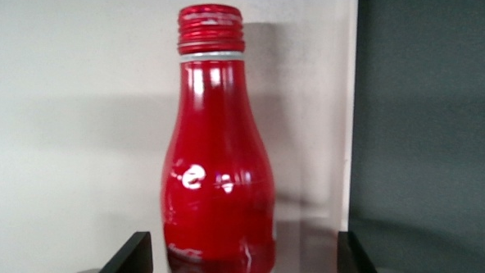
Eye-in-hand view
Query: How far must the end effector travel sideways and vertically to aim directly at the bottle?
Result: 0.3 in to the left, 1.4 in up
